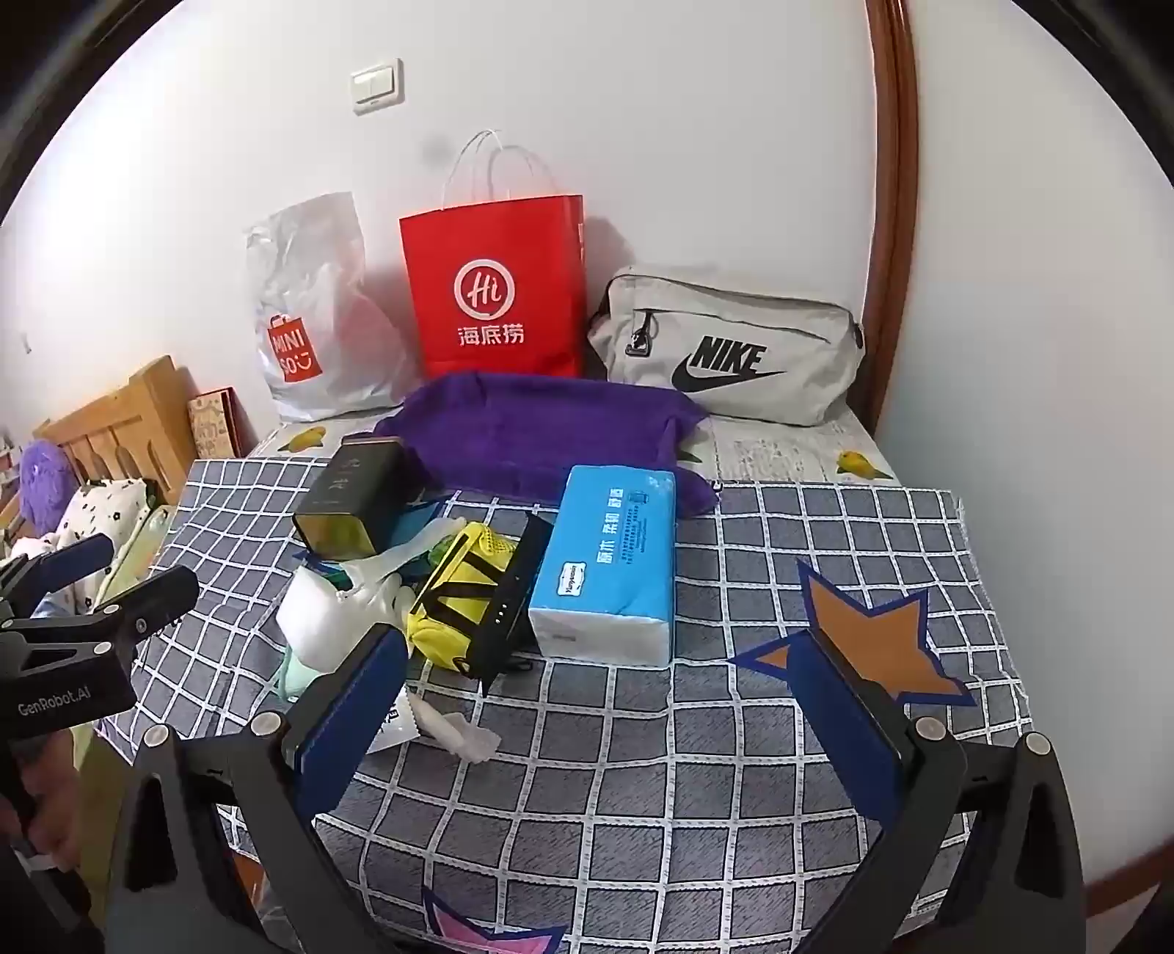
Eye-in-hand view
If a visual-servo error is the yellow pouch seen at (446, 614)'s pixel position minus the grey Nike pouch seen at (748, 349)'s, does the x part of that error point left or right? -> left
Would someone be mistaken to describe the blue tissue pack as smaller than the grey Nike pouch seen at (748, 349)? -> no
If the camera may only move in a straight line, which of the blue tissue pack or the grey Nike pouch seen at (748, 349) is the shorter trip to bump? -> the blue tissue pack
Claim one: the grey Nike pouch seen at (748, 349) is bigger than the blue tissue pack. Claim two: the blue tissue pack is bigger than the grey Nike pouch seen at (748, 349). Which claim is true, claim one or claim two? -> claim one
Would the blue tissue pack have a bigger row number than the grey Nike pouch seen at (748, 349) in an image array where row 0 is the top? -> yes
